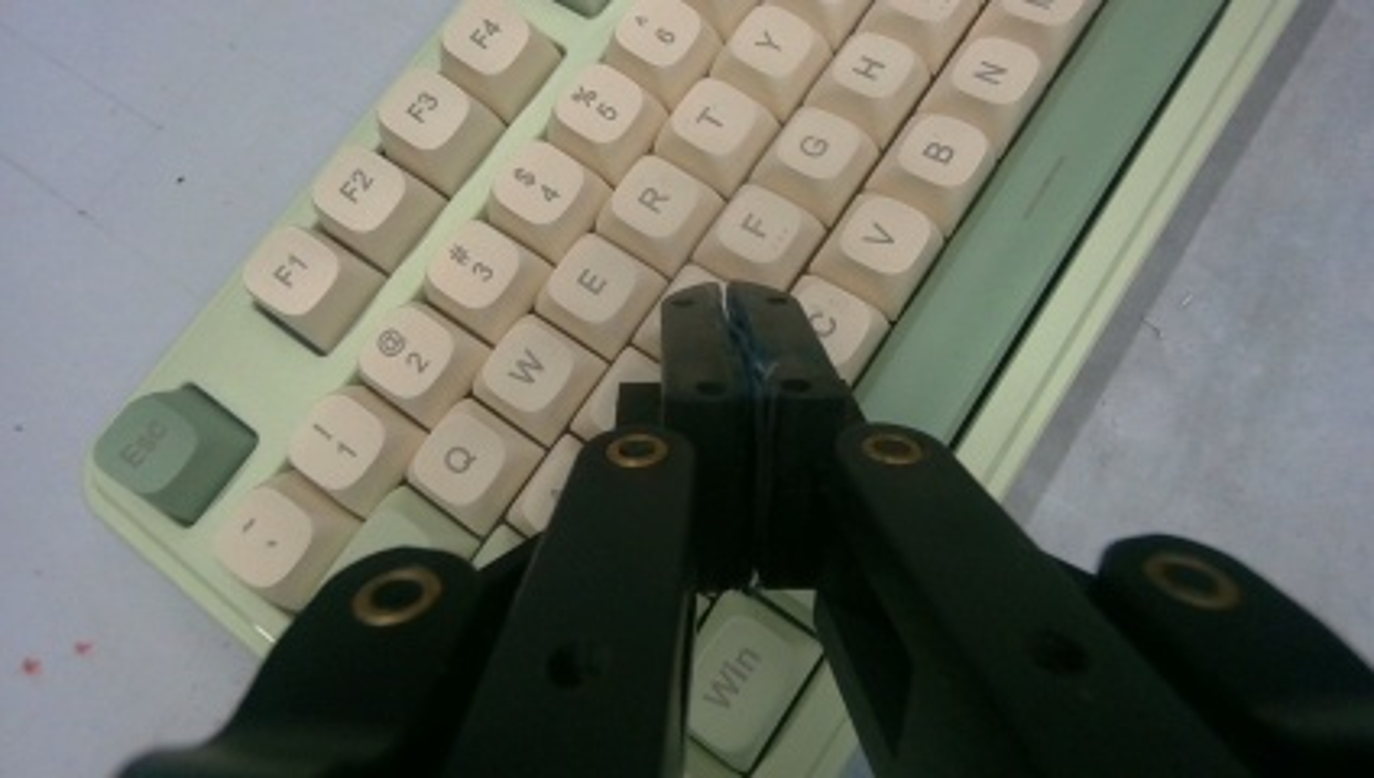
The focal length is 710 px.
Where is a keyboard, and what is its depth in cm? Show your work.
Position in the image: (646, 212)
Edge pixels: (153, 371), (1205, 144)
Size in the image = sqrt((1205 - 153)**2 + (371 - 144)**2) = 1076 px
Real size ~ 19.8 cm
Distance from the camera = focal length * real size / size in the image = 710 * 19.8 / 1076 = 13.1 cm
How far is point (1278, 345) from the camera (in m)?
0.13
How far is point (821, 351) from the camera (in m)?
0.09
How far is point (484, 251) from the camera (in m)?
0.12
